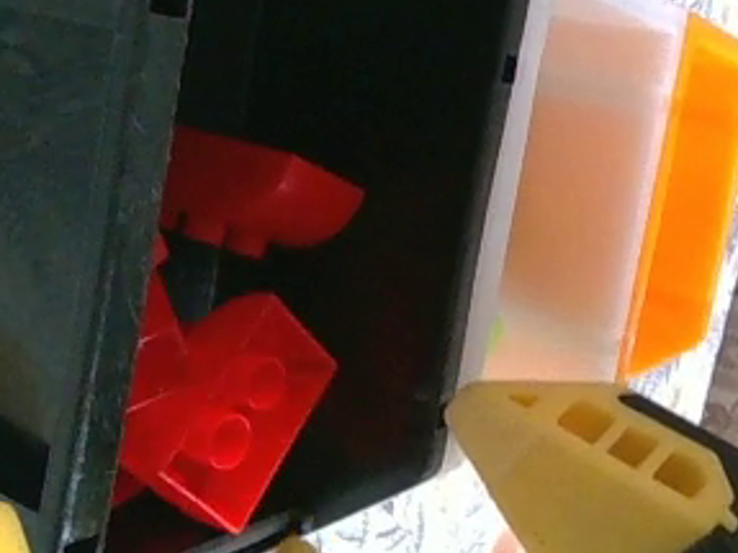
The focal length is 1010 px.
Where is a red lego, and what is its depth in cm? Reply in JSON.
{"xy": [235, 196], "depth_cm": 23.8}
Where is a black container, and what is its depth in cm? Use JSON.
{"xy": [294, 29], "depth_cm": 27.0}
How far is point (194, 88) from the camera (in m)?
0.260
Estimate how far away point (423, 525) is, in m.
0.430
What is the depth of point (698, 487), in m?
0.211
